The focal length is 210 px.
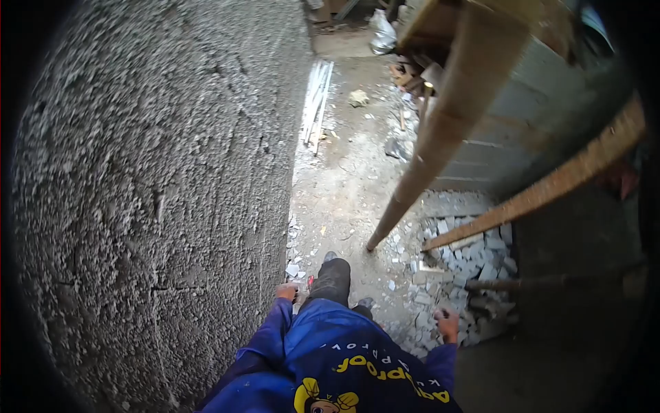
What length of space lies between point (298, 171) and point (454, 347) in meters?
1.440

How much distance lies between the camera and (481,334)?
120.9 centimetres

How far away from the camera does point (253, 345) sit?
0.355 metres

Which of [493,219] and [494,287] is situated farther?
[494,287]

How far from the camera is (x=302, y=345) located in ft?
1.120

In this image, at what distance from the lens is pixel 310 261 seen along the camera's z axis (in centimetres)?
139.0

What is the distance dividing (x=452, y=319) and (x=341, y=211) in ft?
3.580

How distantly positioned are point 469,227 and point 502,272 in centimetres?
124.4

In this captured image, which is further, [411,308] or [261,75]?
[411,308]

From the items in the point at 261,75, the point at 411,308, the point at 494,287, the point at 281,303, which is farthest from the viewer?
the point at 411,308

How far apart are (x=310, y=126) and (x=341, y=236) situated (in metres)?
0.920

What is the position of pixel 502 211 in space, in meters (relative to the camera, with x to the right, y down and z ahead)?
(0.552, 0.021, 0.529)

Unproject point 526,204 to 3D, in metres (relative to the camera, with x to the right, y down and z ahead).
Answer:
(0.538, -0.001, 0.407)

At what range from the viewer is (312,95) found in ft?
5.880

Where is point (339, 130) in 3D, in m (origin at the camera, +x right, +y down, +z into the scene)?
(0.051, -0.621, 1.711)

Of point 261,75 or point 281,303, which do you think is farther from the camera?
point 261,75

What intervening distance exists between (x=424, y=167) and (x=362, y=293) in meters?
1.280

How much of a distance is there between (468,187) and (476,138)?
68.8 cm

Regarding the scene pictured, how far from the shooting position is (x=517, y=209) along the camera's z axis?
0.449m

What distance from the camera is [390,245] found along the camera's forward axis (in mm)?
1403

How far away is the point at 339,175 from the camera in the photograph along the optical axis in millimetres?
1577

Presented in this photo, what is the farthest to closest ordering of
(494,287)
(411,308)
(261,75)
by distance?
1. (411,308)
2. (494,287)
3. (261,75)

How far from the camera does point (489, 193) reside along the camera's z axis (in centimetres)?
145.0
